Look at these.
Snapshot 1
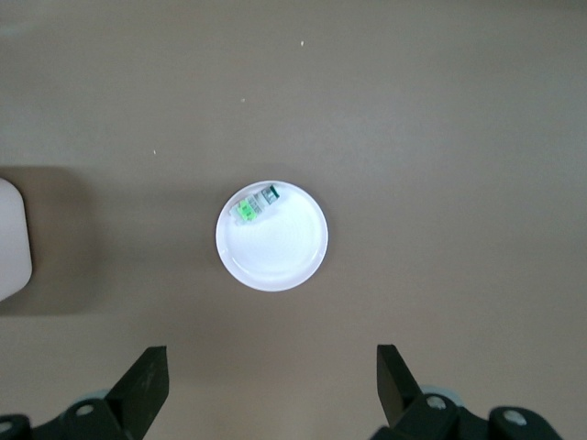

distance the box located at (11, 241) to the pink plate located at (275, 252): 41 centimeters.
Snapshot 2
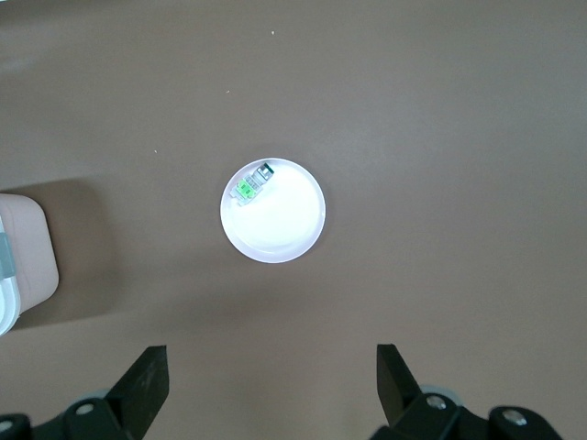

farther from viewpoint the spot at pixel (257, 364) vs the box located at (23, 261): The spot at pixel (257, 364).
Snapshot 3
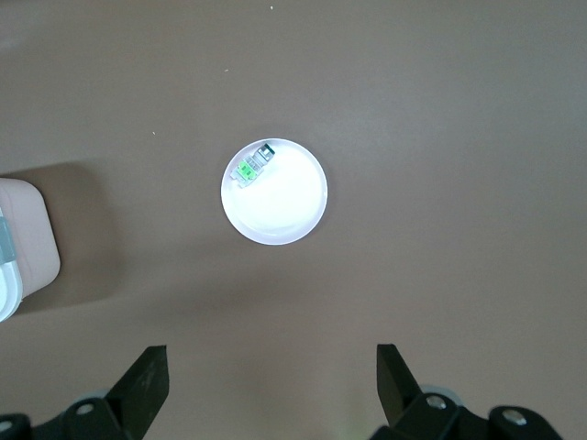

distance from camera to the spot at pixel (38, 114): 62 centimeters.
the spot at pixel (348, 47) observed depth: 60 centimeters.
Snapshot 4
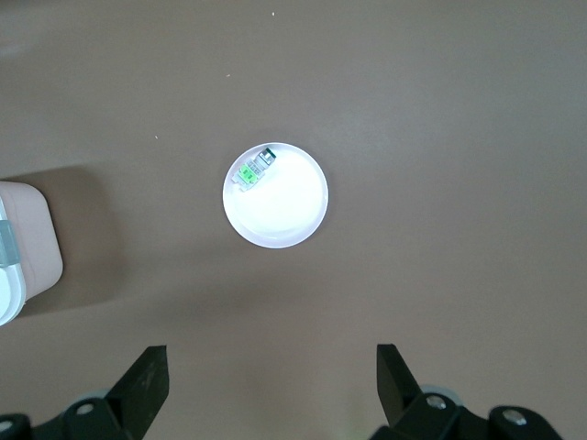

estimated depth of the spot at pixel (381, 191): 64 centimeters.
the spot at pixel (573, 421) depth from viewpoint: 68 centimeters.
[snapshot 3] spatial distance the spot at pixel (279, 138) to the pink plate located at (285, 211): 13 centimeters.
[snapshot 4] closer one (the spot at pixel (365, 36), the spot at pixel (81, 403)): The spot at pixel (81, 403).
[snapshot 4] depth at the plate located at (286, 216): 64 centimeters.
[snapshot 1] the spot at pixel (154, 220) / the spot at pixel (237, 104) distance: 24 centimeters.
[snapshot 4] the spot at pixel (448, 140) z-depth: 62 centimeters.
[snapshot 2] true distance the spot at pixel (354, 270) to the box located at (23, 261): 54 centimeters.
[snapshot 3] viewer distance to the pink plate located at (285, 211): 64 centimeters.
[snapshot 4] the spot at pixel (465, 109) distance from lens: 62 centimeters.
